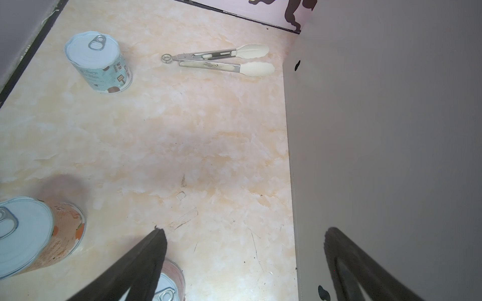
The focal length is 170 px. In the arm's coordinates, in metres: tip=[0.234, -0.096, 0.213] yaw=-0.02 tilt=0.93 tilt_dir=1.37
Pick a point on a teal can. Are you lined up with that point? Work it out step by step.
Teal can: pixel (93, 50)
Going straight down, the gripper lands at: (214, 232)
Error right in the image ≈ -0.217 m
Error up in the image ≈ 0.252 m
Image right, in the arm's axes = (cos(yaw), sin(yaw)) = (cos(-0.02), sin(-0.02)) = (1.000, -0.020)
Image up, in the arm's axes = (-sin(yaw), cos(yaw)) = (0.020, 1.000)
Move = error right × image right + error up × image up = -0.217 × (1.000, -0.020) + 0.252 × (0.020, 1.000) = (-0.212, 0.256) m
Target = tip + move = (0.234, -0.096) + (-0.212, 0.256) = (0.022, 0.160) m
Length of the move = √((-0.212)² + 0.256²) = 0.332 m
Lined up (within 0.02 m)? 0.332 ≥ 0.02, so no
